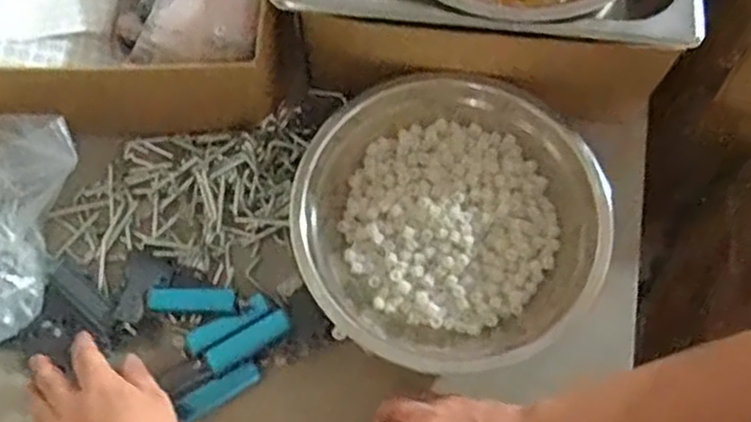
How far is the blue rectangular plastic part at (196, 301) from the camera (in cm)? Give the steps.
Opposite edges: (146, 300), (236, 301)
True size ~ 7.6 cm
Size in pixels = sqrt((236 - 146)**2 + (301 - 300)**2) = 90 px
Focal length ~ 710 px
Depth = focal length * true size / size in pixels = 710 * 7.6 / 90 = 60.0 cm
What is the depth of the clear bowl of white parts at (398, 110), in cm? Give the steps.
Opposite edges: (288, 222), (614, 222)
True size ~ 27.5 cm
Size in pixels = 614 - 288 = 326 px
Depth = focal length * true size / size in pixels = 710 * 27.5 / 326 = 59.9 cm
